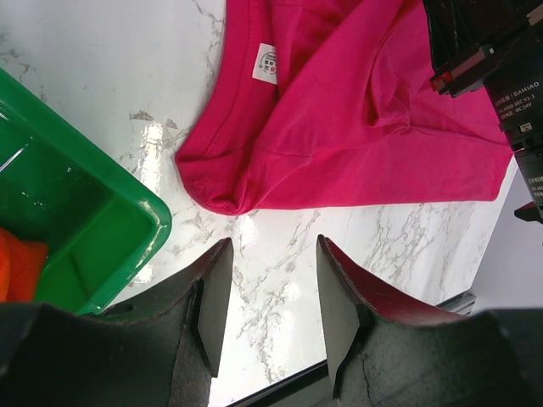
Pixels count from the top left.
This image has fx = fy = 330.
**To put the red cloth at pixel (353, 129) where the white label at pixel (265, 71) is, should it go right or left in the photo?**
left

**Assess: is the white label too wide for a finger spread of 4 cm? Return a boolean.**
false

